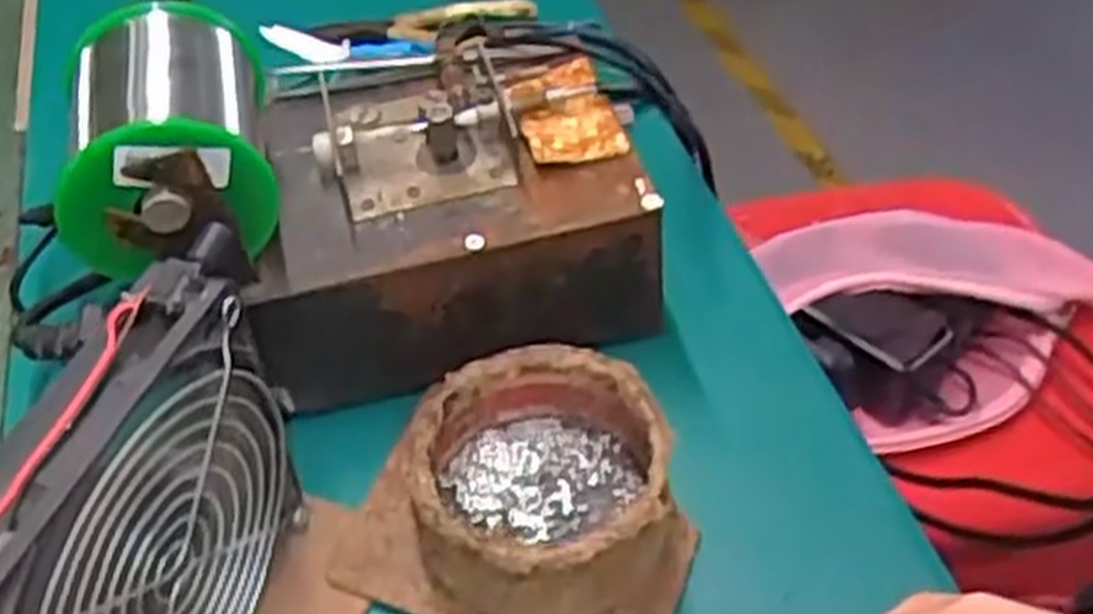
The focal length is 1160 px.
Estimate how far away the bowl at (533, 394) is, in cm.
38.0
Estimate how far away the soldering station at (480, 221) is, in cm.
45.1
